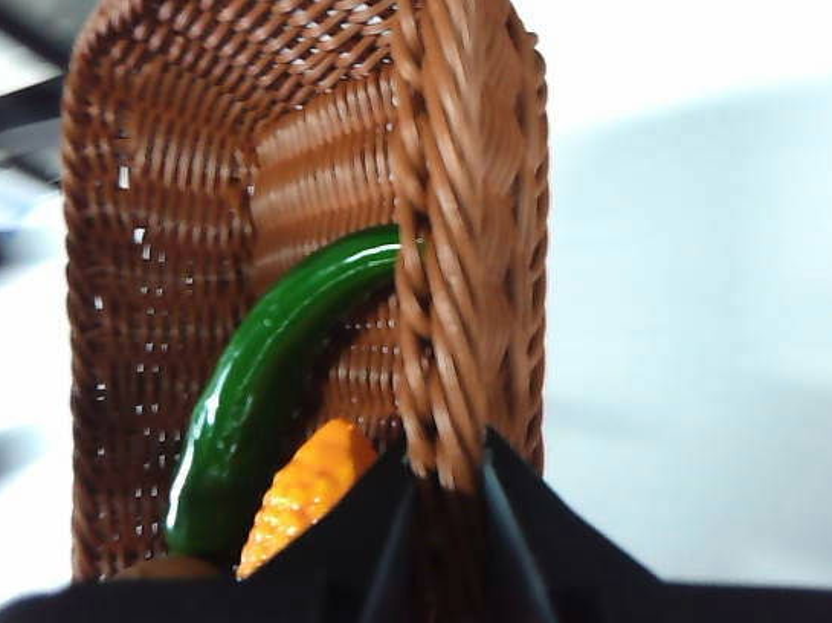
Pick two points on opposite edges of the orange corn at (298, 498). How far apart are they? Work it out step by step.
Physical span ~ 4.7 cm
Endpoints: (240, 561), (360, 431)
Span in pixels = sqrt((360 - 240)**2 + (561 - 431)**2) = 177 px
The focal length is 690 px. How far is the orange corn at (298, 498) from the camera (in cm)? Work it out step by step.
Distance from the camera = focal length * physical span / span in pixels = 690 * 4.7 / 177 = 18.3 cm
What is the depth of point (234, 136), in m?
0.262
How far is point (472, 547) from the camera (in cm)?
11.1
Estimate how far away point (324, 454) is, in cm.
19.1
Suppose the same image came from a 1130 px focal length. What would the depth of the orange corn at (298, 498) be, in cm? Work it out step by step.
Distance from the camera = focal length * physical span / span in pixels = 1130 * 4.7 / 177 = 30.0 cm
